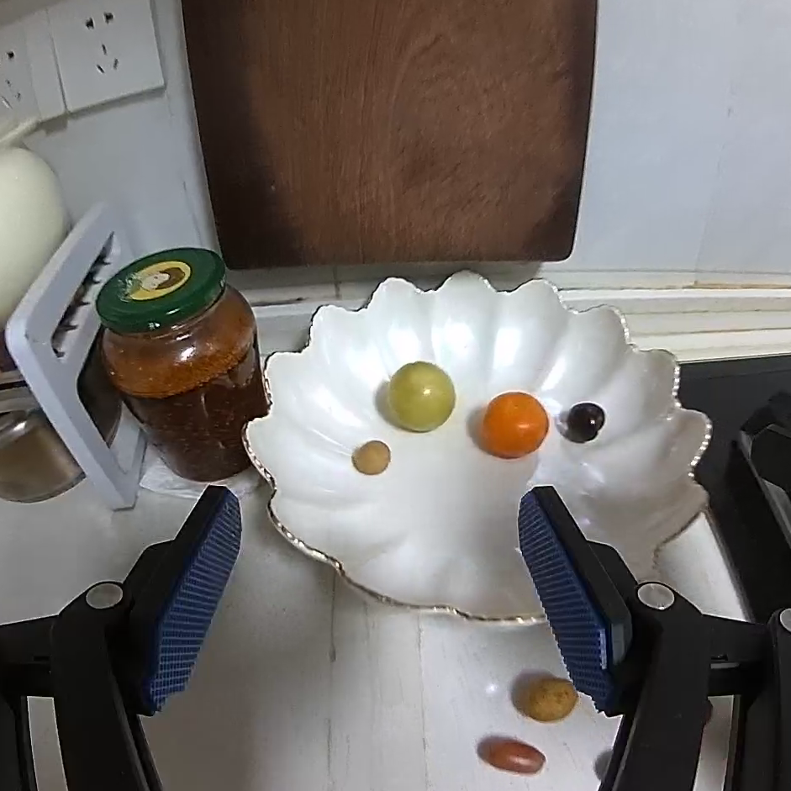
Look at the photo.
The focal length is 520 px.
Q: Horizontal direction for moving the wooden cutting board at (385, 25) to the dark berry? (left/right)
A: right
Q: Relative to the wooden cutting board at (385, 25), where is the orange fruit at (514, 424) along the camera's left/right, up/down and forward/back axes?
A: right: 8.5 cm, down: 24.8 cm, forward: 5.7 cm
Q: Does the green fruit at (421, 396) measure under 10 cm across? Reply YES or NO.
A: YES
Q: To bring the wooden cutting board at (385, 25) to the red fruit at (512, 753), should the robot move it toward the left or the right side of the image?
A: right
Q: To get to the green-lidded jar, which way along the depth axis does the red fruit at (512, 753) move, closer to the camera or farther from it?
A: farther
